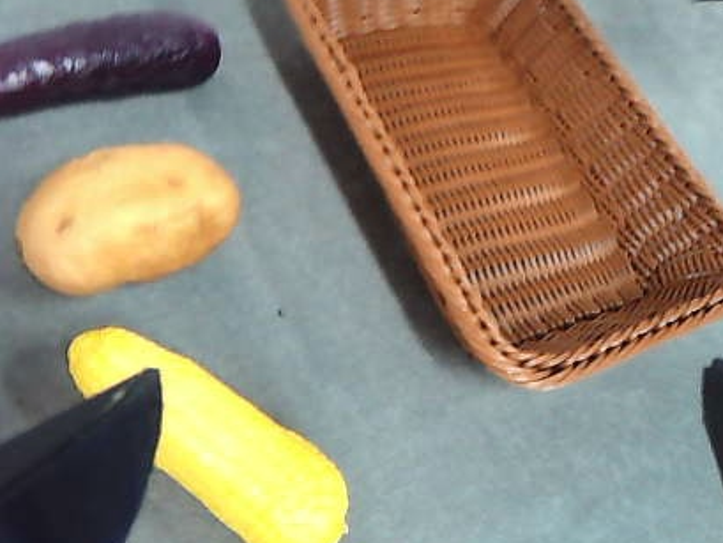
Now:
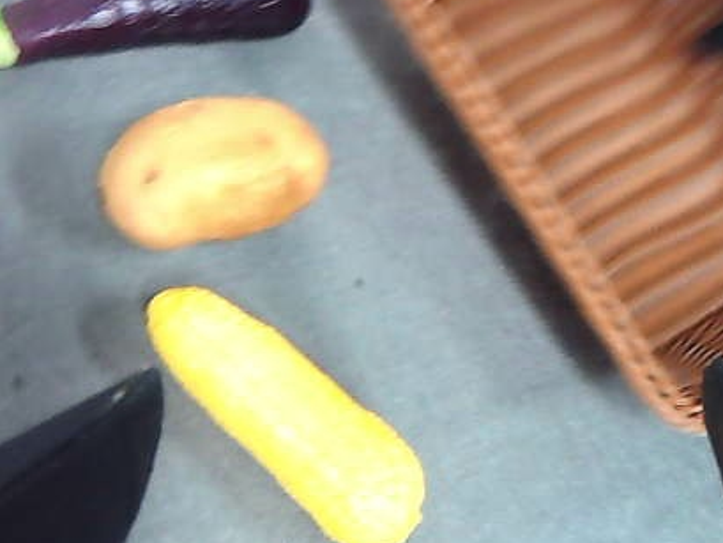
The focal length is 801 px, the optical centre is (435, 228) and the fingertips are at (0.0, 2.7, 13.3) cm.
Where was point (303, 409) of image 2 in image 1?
[223, 432]
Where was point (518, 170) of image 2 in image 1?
[417, 195]
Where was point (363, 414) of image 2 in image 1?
[286, 435]
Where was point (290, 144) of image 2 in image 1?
[202, 184]
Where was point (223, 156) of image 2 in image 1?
[135, 199]
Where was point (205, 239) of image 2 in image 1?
[123, 281]
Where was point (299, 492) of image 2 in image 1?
[226, 514]
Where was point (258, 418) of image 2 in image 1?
[182, 447]
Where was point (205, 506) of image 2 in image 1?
[136, 537]
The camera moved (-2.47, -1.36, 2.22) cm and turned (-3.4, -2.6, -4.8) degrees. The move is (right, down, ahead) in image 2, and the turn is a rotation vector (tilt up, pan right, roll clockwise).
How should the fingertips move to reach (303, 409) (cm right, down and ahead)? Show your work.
Same point in image 1: (223, 432)
Lens distortion: small
Without the rotation = (223, 432) rotated by (3.4, 2.6, 4.8) degrees = (250, 364)
Parallax in x = 250 − 303 = -53 px
Pixels from centre = 250 − 435 = -185 px
Depth = (focal length × move right − pixels from centre × move ahead) / parallax = (801 × (-2.47) − (-185) × 2.22) / (-53) = (-1978.47 − (-410.7)) / (-53) = -1567.77 / (-53) = 29.6 cm
Right of the camera = (x − centre x) × depth / focal length = (303 − 435) × 29.6 / 801 = -4.9 cm
Down from the camera = (y − centre y) × depth / focal length = (409 − 228) × 29.6 / 801 = 6.7 cm
Offset = (right, down, depth) − fingertips = (-4.9, 6.7, 29.6) − (0.0, 2.7, 13.3) = (-4.9, 4.0, 16.3) cm
Between the fingers? no
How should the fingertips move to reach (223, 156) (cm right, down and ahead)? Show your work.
Same point in image 1: (135, 199)
Lens distortion: small
Without the rotation = (135, 199) rotated by (3.4, 2.6, 4.8) degrees = (180, 129)
Parallax in x = 180 − 223 = -43 px
Pixels from centre = 180 − 435 = -255 px
Depth = (focal length × move right − pixels from centre × move ahead) / parallax = (801 × (-2.47) − (-255) × 2.22) / (-43) = (-1978.47 − (-566.1)) / (-43) = -1412.37 / (-43) = 32.8 cm
Right of the camera = (x − centre x) × depth / focal length = (223 − 435) × 32.8 / 801 = -8.7 cm
Down from the camera = (y − centre y) × depth / focal length = (156 − 228) × 32.8 / 801 = -2.9 cm
Offset = (right, down, depth) − fingertips = (-8.7, -2.9, 32.8) − (0.0, 2.7, 13.3) = (-8.7, -5.6, 19.5) cm
Between the fingers? no
